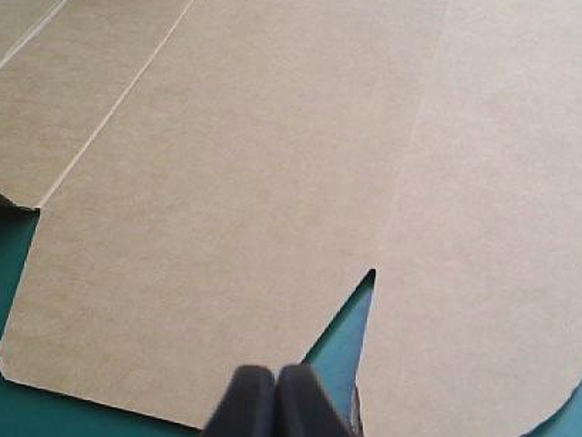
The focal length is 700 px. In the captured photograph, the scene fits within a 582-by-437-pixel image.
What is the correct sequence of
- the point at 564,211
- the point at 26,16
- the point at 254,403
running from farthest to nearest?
the point at 26,16 > the point at 564,211 > the point at 254,403

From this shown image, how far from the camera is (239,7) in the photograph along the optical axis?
0.498 m

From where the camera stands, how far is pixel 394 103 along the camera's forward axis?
1.394ft

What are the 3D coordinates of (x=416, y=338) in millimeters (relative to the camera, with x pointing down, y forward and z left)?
(52, 309, -55)

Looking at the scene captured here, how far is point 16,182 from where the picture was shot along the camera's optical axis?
379mm

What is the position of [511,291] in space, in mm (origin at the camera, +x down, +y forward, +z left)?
(33, 326, -101)

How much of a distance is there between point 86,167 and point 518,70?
0.269 m

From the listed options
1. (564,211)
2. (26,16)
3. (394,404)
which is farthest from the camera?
(26,16)

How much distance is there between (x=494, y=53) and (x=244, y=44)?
162 millimetres

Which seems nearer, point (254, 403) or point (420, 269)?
point (254, 403)

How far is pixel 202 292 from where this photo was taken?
0.327 metres

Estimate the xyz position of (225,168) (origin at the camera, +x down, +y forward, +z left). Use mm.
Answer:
(-27, 385, 36)

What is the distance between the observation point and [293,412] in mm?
100

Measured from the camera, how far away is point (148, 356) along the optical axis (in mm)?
303

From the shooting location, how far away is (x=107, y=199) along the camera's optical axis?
36.9cm

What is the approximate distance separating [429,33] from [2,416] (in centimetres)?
34.9

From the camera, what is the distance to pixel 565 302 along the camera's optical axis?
1.055 feet

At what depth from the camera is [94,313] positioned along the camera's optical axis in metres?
0.320

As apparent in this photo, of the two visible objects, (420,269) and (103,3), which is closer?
(420,269)

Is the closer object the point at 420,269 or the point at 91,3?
the point at 420,269

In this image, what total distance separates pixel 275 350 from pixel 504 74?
0.244 meters

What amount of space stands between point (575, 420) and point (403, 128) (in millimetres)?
188

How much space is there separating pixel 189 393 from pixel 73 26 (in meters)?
0.300
